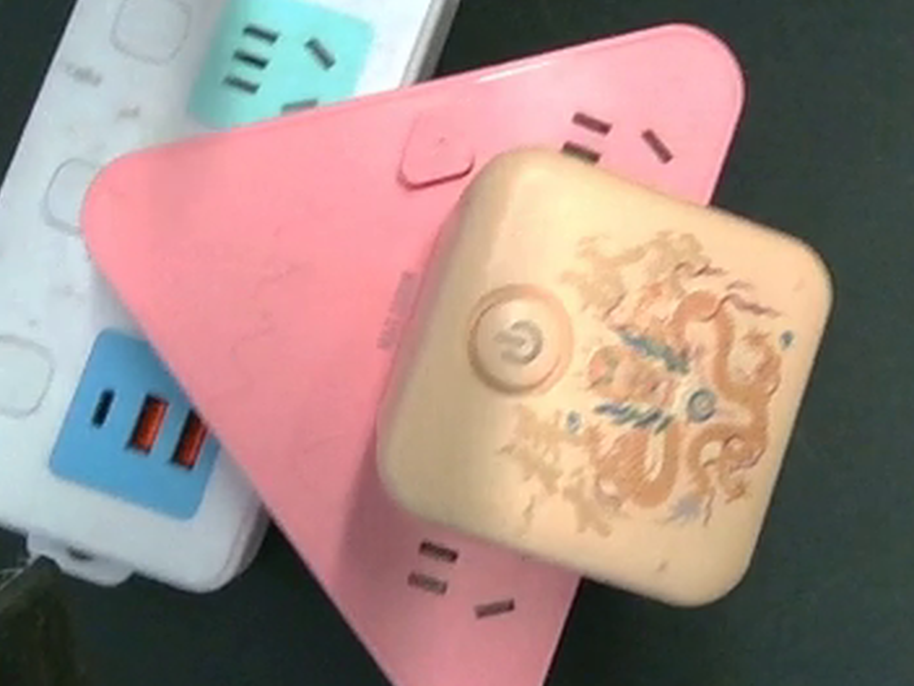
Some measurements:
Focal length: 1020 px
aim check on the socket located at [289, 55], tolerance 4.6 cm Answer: no
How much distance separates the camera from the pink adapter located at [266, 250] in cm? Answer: 19.7
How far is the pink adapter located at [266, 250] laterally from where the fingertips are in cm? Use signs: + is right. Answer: -5.2
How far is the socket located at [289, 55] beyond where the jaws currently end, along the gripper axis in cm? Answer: 15.8
